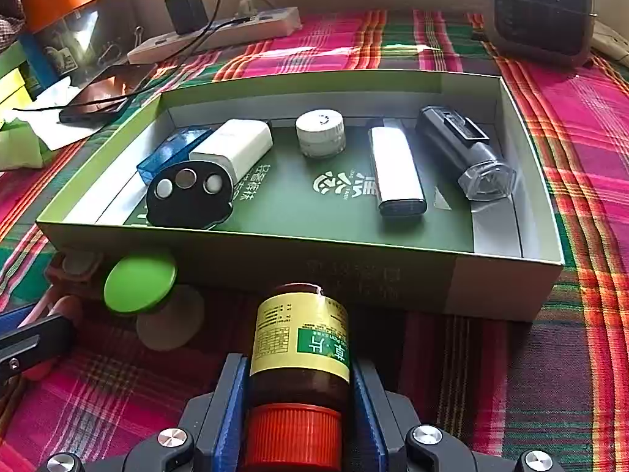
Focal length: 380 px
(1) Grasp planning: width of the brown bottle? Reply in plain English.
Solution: 2.9 cm, roughly.
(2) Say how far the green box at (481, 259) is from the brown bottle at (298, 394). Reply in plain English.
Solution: About 6.8 cm apart.
